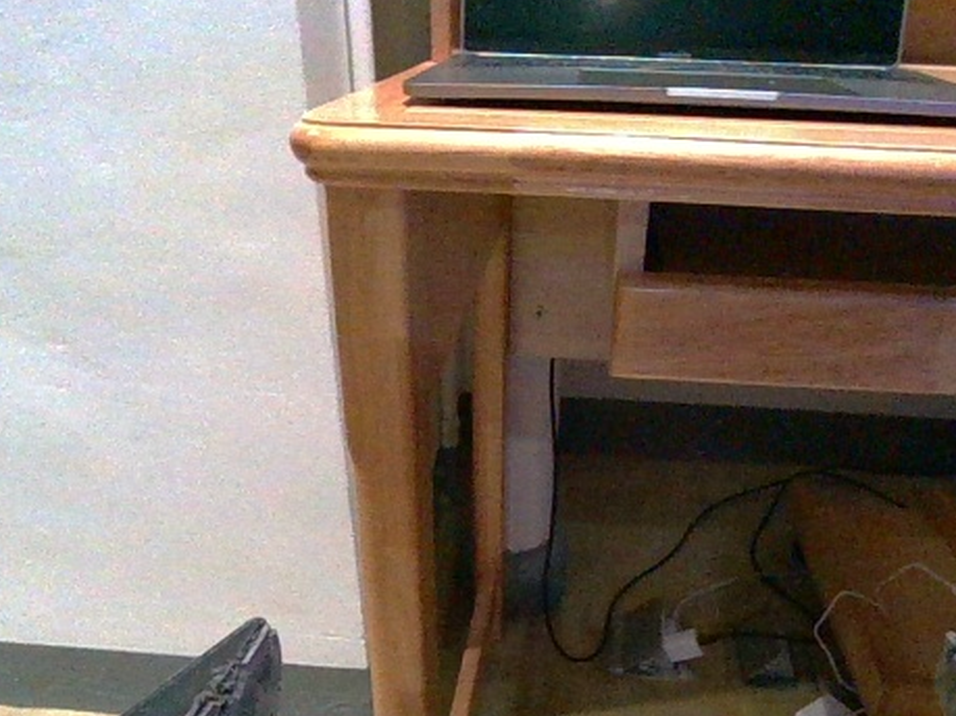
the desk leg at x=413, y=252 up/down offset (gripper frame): 0.033 m down
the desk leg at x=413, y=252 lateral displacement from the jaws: 0.065 m to the left
